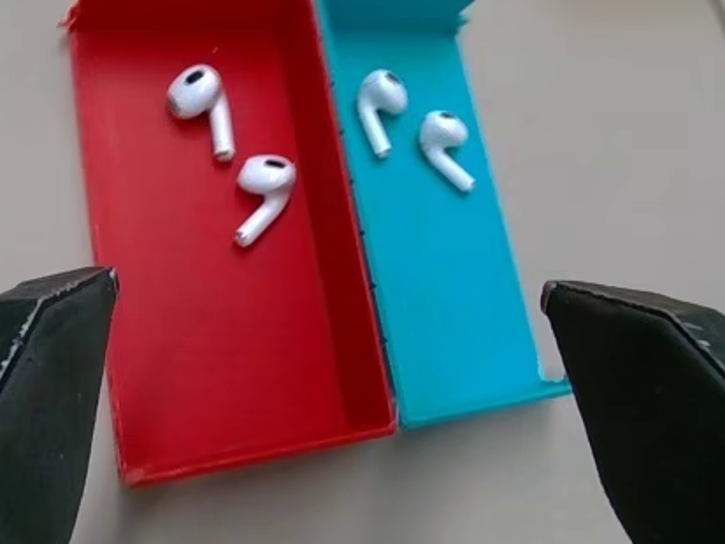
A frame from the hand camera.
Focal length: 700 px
[request] Could you estimate how far the red tray at [157, 341] is from the camera?
a) 0.109 metres b) 0.199 metres
[reply] b
[request] How far into the scene is the point at [107, 148], counting from the camera?
a) 0.208 metres b) 0.138 metres
[reply] a
[request] Does the point at [481, 2] lie beyond 0.1 metres of the camera?
a) Yes b) No
[reply] a
[request] Need depth of the point at [181, 86] from the camera.
a) 0.400 metres b) 0.754 metres c) 0.212 metres
[reply] c
[request] Please identify which of the blue tray at [471, 332] and the point at [697, 369] is nearest the camera.
a) the blue tray at [471, 332] b) the point at [697, 369]
[reply] b
